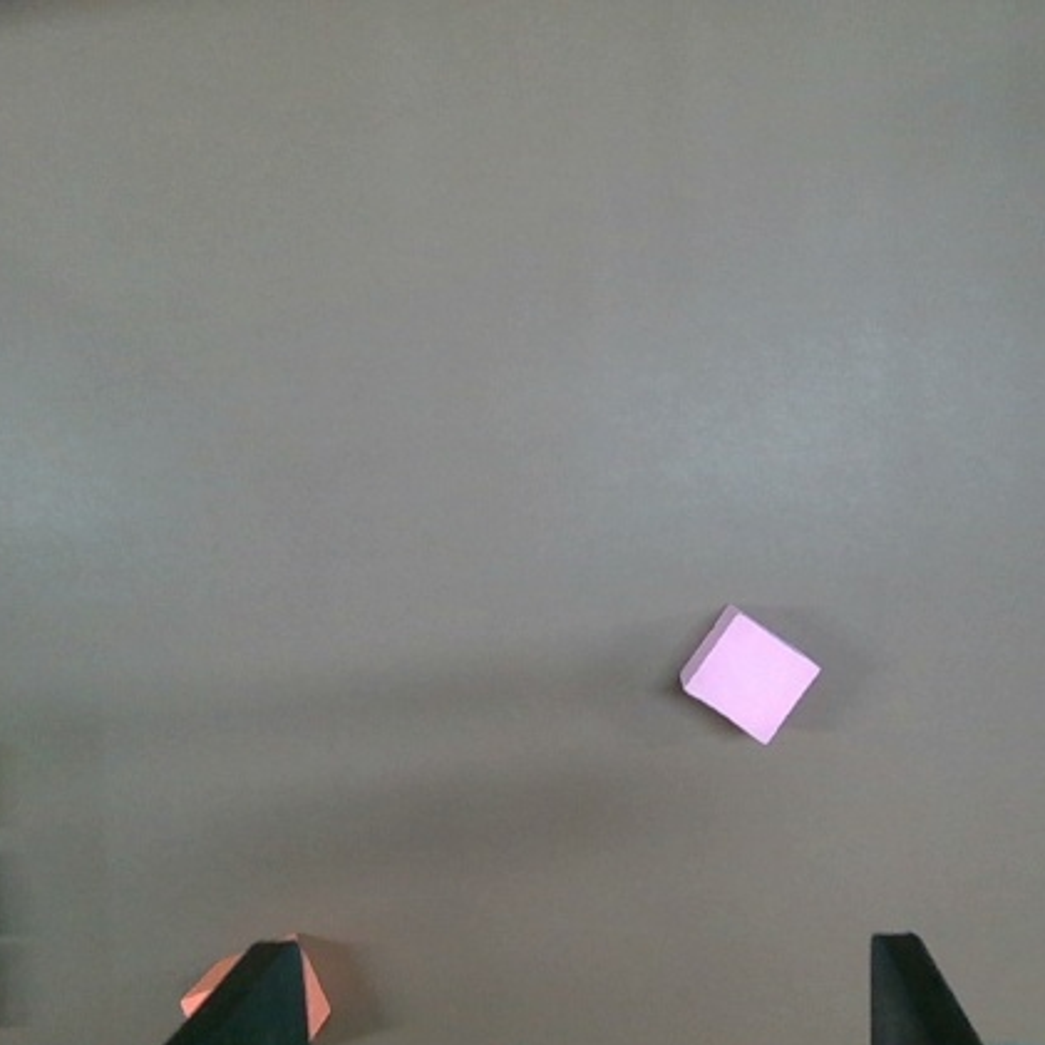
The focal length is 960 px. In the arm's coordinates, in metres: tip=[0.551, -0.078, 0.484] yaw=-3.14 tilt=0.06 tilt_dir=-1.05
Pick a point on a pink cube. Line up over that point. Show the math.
Pink cube: pixel (743, 671)
Going straight down, the gripper lands at: (650, 640)
Gap right in the image ≈ 0.057 m
Gap up in the image ≈ -0.013 m
Image right, in the arm's axes = (cos(yaw), sin(yaw)) = (cos(-3.14), sin(-3.14)) = (-1.000, -0.002)
Image up, in the arm's axes = (-sin(yaw), cos(yaw)) = (0.002, -1.000)
Move = gap right × image right + gap up × image up = 0.057 × (-1.000, -0.002) + (-0.013) × (0.002, -1.000) = (-0.057, 0.013) m
Target = tip + move = (0.551, -0.078) + (-0.057, 0.013) = (0.494, -0.065) m
Length of the move = √((-0.057)² + 0.013²) = 0.058 m
Already lined up (within 0.02 m)? 0.058 ≥ 0.02, so no
